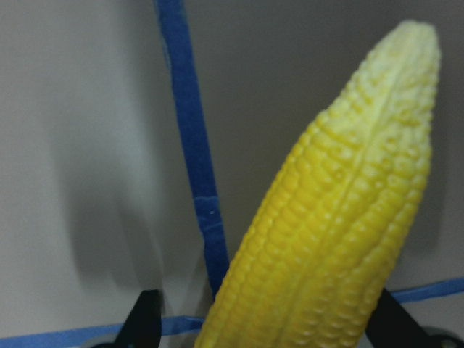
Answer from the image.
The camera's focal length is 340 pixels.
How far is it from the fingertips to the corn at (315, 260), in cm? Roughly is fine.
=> 7 cm.
